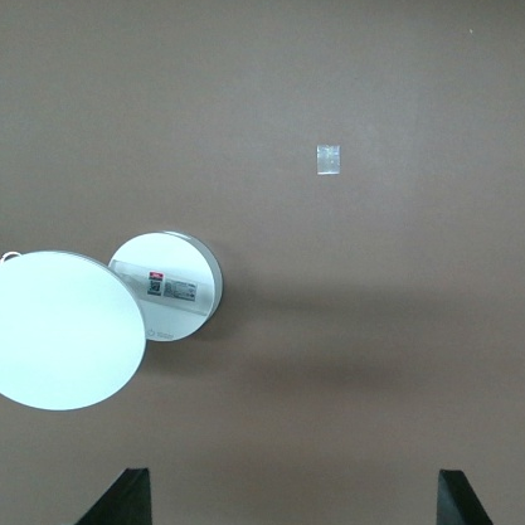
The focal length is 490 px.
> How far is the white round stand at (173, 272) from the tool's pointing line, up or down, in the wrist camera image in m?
0.06 m up.
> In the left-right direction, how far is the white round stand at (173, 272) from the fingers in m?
0.15 m to the left.
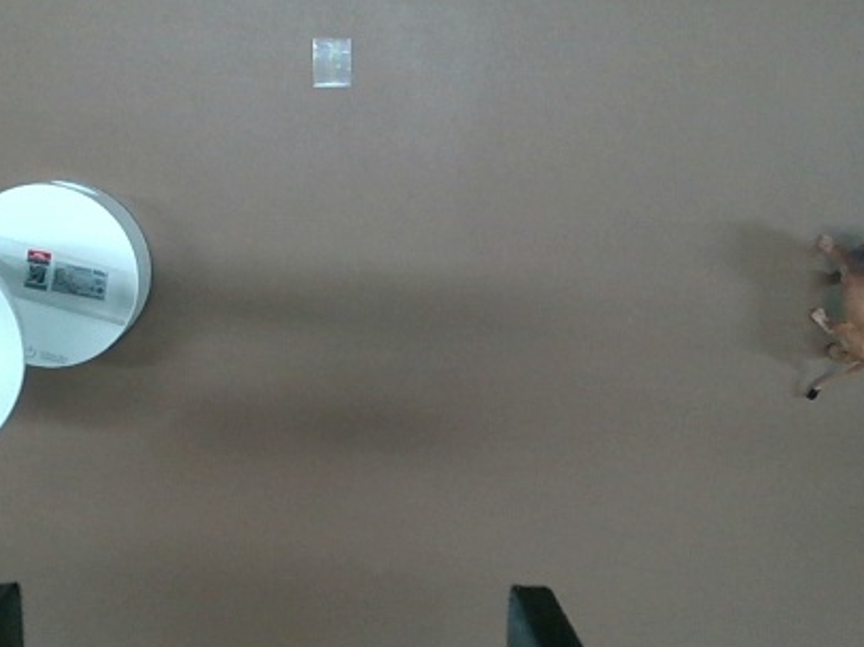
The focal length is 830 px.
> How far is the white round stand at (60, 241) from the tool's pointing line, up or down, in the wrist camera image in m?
0.06 m up.
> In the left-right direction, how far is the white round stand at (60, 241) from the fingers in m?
0.15 m to the left.
